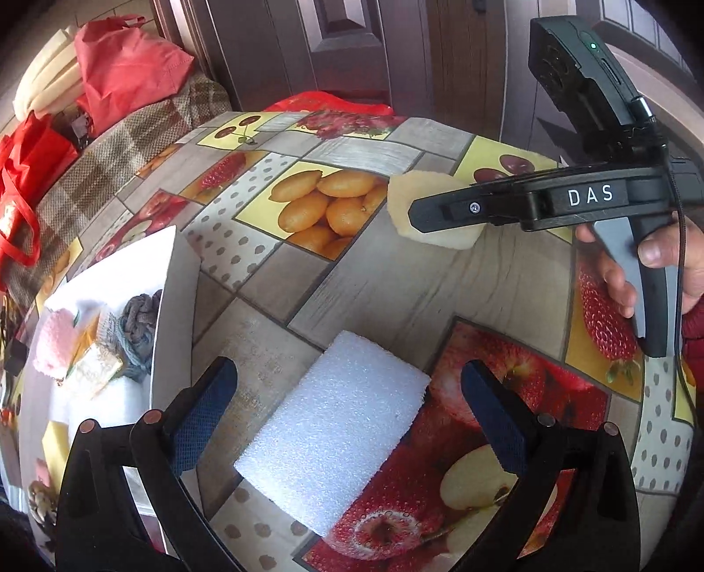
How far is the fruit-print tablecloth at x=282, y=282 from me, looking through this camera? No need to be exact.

7 inches

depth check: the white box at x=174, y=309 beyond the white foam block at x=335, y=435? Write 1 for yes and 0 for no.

1

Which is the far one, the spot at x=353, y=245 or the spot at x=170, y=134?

The spot at x=170, y=134

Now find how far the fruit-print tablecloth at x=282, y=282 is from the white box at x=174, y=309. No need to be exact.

3 inches

